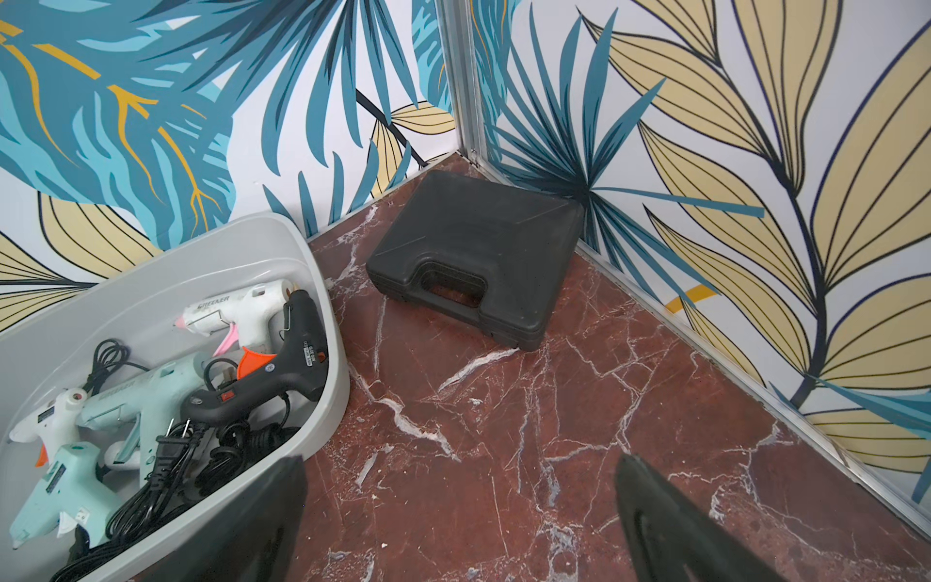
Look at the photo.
Q1. Do you know how wide the black case near (483,239) is? Answer in a sentence.
A1. The black case near (483,239) has a width of 226mm.

